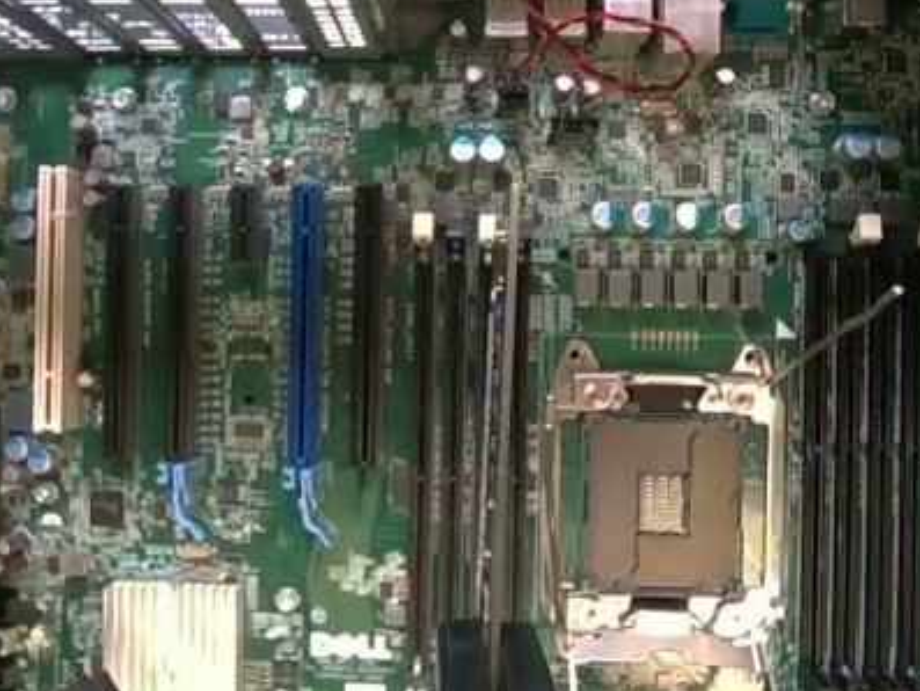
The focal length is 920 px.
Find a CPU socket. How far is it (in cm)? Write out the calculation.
Pixel: (661, 492)
Edge pixels: (546, 487), (783, 493)
Span in pixels = √((783 − 546)² + (493 − 487)²) = 237 px
Real span ≈ 7.6 cm
Depth = focal length × real span / span in pixels = 920 × 7.6 / 237 = 29.5 cm
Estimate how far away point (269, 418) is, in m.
0.303
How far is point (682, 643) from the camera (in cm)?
28.5
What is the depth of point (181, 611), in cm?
29.5
